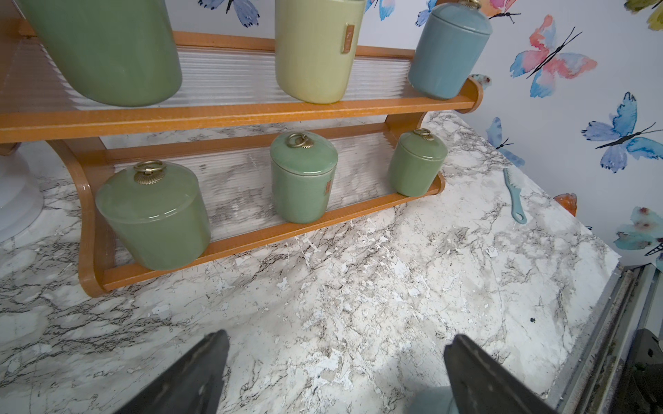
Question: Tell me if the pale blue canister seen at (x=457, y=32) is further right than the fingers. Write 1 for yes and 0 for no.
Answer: 1

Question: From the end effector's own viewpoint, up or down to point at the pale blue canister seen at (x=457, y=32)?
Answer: Up

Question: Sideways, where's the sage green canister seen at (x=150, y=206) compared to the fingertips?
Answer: Left: 152 millimetres

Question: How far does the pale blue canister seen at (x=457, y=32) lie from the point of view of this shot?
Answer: 248 millimetres

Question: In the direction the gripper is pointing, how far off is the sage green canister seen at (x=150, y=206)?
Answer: 111 millimetres

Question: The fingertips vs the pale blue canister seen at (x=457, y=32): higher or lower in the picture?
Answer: Lower

